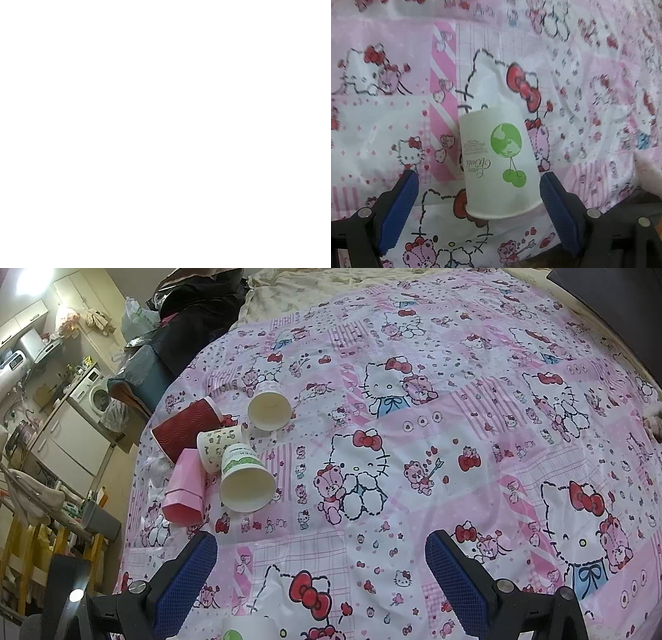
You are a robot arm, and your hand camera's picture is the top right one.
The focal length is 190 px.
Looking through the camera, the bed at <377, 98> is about 15.2 cm away.
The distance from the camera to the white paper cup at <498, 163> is 13.5 cm.
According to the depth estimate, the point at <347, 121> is 13.6 cm from the camera.
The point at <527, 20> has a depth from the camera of 22.1 cm.
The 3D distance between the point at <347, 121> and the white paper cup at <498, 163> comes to 13.8 cm.
